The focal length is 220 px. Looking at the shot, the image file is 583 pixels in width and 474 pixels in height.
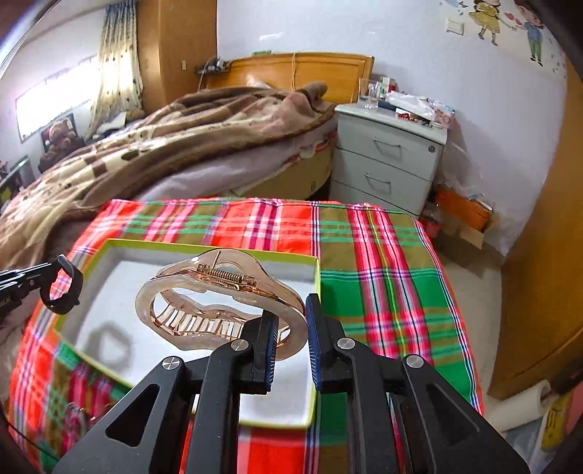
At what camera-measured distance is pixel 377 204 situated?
2.595 ft

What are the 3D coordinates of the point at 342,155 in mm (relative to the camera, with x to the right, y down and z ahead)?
(197, -333, 779)

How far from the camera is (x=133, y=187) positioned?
42.2 cm

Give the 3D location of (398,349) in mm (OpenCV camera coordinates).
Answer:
(98, 94, 169)

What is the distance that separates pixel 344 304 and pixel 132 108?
8.766 ft

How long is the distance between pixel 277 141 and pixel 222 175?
0.19 meters

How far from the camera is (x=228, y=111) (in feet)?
2.87

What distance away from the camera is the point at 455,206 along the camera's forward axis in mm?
766

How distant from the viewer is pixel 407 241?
274 mm

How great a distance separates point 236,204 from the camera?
0.32m

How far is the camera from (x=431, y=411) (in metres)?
0.04

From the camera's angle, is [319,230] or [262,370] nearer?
[262,370]

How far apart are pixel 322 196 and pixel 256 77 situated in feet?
3.44

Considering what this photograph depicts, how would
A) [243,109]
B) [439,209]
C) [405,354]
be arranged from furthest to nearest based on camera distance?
[243,109], [439,209], [405,354]

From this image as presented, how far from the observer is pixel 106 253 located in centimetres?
22.4

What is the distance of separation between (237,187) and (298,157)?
0.27 m

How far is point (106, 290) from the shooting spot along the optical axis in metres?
0.20

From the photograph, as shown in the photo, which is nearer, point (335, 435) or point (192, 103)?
point (335, 435)

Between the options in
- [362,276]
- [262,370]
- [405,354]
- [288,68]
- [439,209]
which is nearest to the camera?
[262,370]

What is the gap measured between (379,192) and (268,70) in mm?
1124

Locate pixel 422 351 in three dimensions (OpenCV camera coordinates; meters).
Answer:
(0.123, 0.099, 0.165)

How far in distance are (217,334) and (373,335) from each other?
143 millimetres

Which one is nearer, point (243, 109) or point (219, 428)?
point (219, 428)
